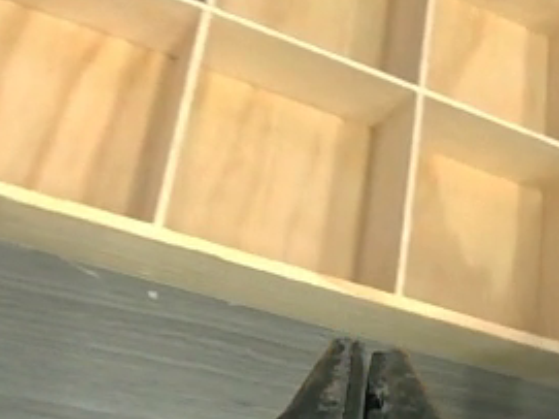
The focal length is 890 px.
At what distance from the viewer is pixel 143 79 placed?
0.432 m

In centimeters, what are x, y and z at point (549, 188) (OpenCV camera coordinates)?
(15.3, -1.2, 49.2)

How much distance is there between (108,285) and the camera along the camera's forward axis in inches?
15.57

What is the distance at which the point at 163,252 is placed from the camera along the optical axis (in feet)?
1.213

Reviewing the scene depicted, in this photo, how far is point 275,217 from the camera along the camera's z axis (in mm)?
432

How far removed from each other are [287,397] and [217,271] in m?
0.072

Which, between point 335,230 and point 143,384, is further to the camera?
point 335,230

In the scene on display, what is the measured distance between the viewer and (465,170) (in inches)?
19.02

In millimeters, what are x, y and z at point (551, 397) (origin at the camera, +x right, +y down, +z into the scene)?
(145, 100, 457)

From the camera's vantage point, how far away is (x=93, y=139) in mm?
413

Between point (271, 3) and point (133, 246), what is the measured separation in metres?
0.172

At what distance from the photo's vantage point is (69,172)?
1.324 ft

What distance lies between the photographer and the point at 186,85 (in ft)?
1.274

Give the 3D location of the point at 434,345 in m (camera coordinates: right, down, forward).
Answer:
(0.076, 0.066, 0.425)

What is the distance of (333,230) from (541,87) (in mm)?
177

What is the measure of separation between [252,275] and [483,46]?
23.1cm

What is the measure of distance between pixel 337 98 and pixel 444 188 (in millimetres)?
78

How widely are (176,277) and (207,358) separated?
39 millimetres

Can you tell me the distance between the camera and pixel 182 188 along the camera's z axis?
419mm
